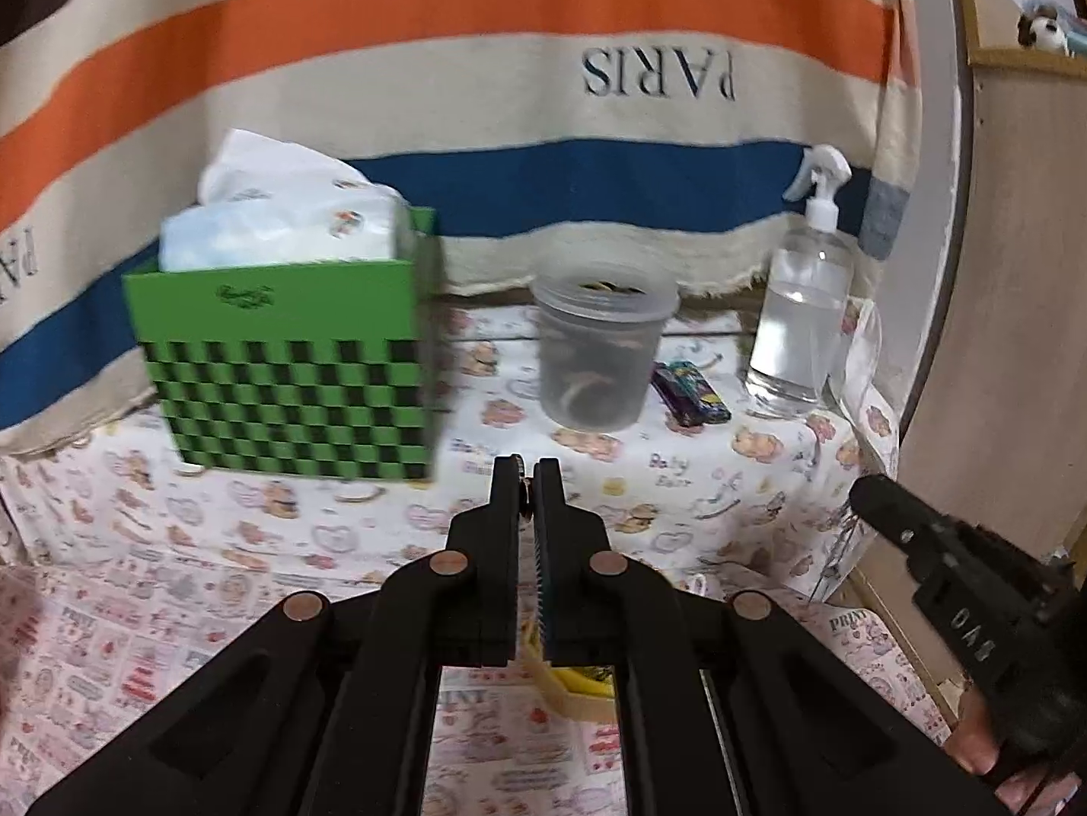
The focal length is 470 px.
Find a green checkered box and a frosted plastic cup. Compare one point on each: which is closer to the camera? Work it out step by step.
Green checkered box: at (291, 368), depth ≈ 22.3 cm
Frosted plastic cup: at (604, 313), depth ≈ 26.7 cm
Compare the depths: 22.3 < 26.7
Closer: green checkered box
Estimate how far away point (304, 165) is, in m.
0.257
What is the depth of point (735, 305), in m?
0.407
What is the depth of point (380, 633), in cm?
6.0
